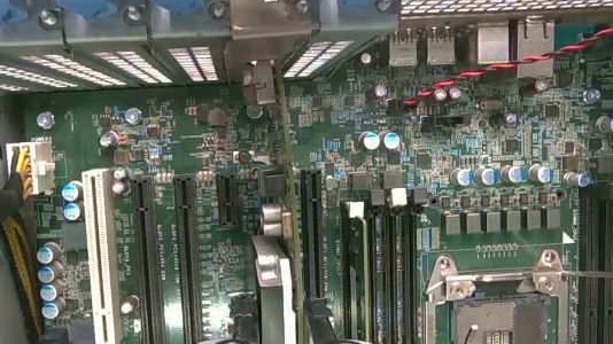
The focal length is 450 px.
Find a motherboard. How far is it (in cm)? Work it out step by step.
Location: (434, 212)
Endpoints: (34, 201), (580, 228)
Apparent size = √((580 - 34)² + (228 - 201)²) = 547 px
True size ≈ 27.6 cm
Depth = focal length × true size / apparent size = 450 × 27.6 / 547 = 22.7 cm
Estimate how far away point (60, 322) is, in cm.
22.1
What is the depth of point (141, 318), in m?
0.223
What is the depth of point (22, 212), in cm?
20.9
